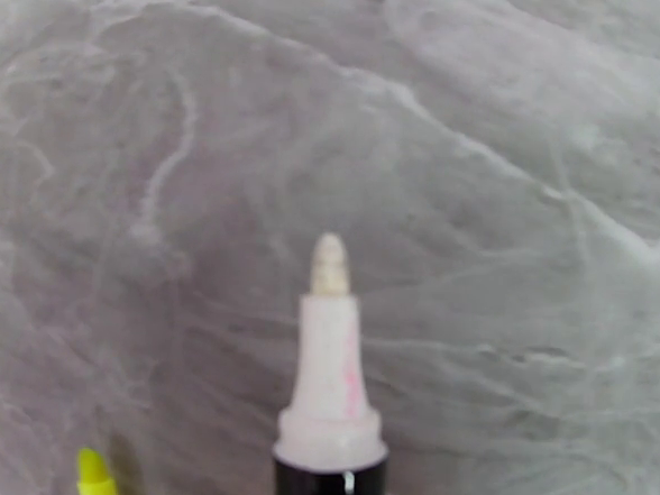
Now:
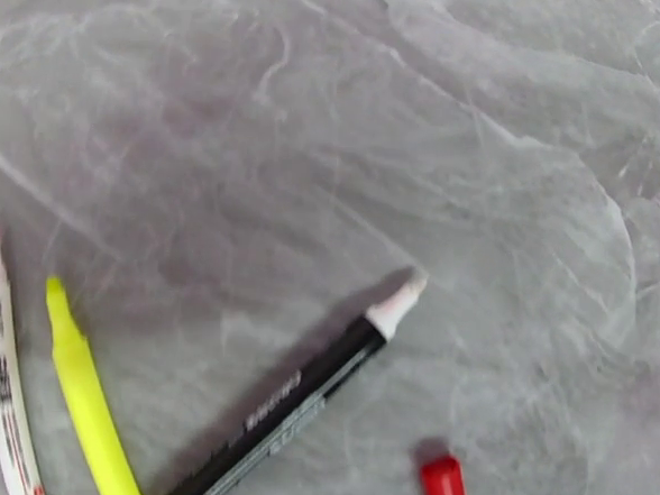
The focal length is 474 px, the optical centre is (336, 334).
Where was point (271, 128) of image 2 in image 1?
[165, 295]
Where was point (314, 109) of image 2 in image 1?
[243, 244]
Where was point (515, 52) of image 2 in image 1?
[630, 65]
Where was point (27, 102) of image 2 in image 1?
out of view
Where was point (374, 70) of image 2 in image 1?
[362, 135]
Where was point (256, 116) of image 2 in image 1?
[139, 272]
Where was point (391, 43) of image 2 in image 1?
[395, 71]
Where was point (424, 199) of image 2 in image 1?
[473, 412]
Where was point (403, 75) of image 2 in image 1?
[424, 139]
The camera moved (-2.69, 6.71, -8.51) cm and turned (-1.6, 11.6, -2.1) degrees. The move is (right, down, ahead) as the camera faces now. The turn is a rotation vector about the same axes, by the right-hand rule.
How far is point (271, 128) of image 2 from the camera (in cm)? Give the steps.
Match in image 1: (165, 295)
Lens distortion: too large to triangulate
Depth ≈ 16.7 cm
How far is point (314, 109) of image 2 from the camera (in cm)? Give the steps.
Match in image 1: (243, 244)
Lens distortion: too large to triangulate
Depth ≈ 17.0 cm
